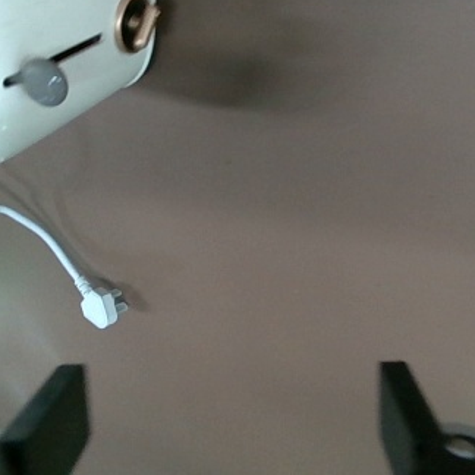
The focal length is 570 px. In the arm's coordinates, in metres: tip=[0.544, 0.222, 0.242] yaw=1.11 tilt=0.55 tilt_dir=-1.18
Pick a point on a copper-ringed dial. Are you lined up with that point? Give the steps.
Copper-ringed dial: at (137, 22)
Going straight down, the gripper lands at: (404, 69)
Error right in the image ≈ -0.158 m
Error up in the image ≈ 0.028 m
Image right, in the arm's axes = (cos(yaw), sin(yaw)) = (cos(1.11), sin(1.11)) = (0.445, 0.896)
Image up, in the arm's axes = (-sin(yaw), cos(yaw)) = (-0.896, 0.445)
Move = error right × image right + error up × image up = -0.158 × (0.445, 0.896) + 0.028 × (-0.896, 0.445) = (-0.095, -0.129) m
Target = tip + move = (0.544, 0.222) + (-0.095, -0.129) = (0.449, 0.093) m
Length of the move = √((-0.095)² + (-0.129)²) = 0.160 m
Lined up (within 0.02 m)? 0.160 ≥ 0.02, so no
